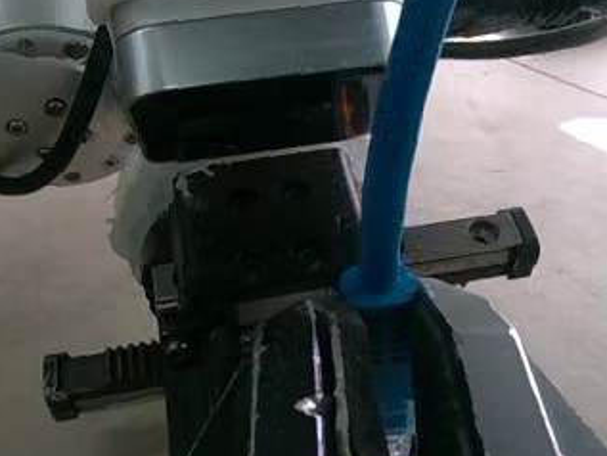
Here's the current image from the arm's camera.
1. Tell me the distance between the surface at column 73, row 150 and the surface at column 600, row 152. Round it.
I get 21 cm.
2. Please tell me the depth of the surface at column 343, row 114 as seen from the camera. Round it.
Looks like 12 cm.
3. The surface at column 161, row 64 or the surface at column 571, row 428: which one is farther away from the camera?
the surface at column 161, row 64
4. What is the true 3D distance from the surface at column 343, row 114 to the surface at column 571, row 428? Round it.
Approximately 7 cm.
